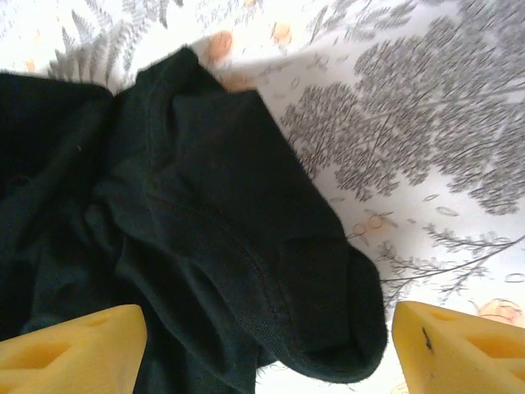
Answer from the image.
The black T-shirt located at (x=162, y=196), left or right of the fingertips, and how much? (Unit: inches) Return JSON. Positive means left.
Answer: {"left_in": 1.8}
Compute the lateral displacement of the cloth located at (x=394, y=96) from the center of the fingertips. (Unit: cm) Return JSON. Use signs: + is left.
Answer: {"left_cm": -6.8}
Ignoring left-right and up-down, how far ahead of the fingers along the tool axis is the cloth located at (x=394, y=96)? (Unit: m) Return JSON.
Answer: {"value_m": 0.104}
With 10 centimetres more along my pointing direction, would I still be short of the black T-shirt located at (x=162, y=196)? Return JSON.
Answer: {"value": false}
